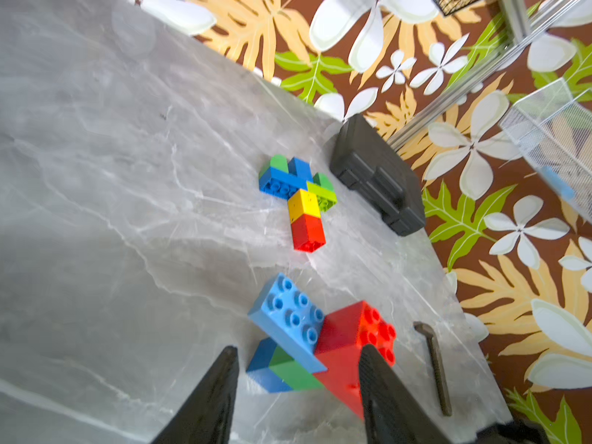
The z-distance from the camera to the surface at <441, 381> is 40 cm.
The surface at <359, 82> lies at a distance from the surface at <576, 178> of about 46 cm.
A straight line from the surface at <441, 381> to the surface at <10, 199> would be 55 cm long.
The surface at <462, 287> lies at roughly 65 cm from the camera.
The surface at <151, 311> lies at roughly 21 cm from the camera.
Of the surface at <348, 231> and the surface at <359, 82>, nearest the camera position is the surface at <348, 231>.
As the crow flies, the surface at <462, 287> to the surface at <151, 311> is 72 cm.
